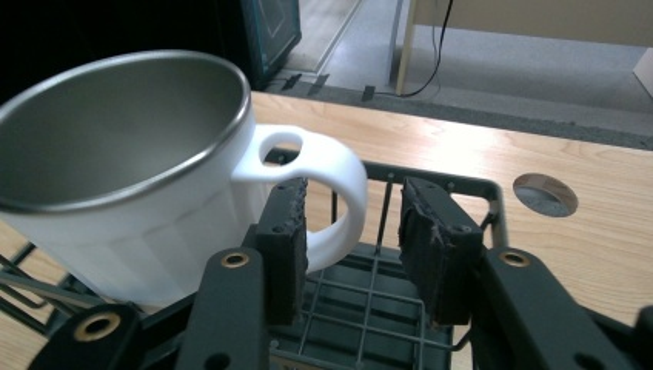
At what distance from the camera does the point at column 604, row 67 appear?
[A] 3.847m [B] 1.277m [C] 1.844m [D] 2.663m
[C] 1.844m
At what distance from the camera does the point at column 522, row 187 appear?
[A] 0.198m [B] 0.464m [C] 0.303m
[C] 0.303m
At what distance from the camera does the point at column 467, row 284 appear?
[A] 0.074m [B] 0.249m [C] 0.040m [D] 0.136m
[A] 0.074m
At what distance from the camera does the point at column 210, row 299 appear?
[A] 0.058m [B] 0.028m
[A] 0.058m
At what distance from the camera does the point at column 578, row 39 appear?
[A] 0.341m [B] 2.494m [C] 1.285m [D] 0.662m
[C] 1.285m
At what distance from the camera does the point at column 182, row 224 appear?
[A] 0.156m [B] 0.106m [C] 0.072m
[B] 0.106m
